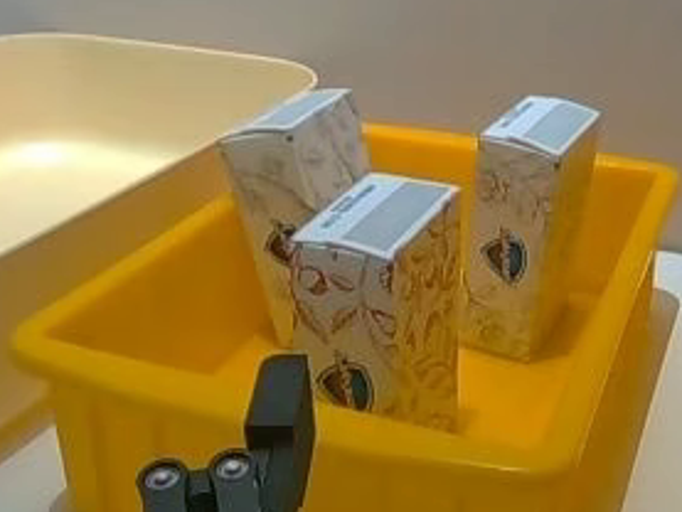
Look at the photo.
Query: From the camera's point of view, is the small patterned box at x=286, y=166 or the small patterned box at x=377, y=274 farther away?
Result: The small patterned box at x=286, y=166, it's more distant.
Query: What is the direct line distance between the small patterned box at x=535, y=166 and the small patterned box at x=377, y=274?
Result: About 11.2cm apart.
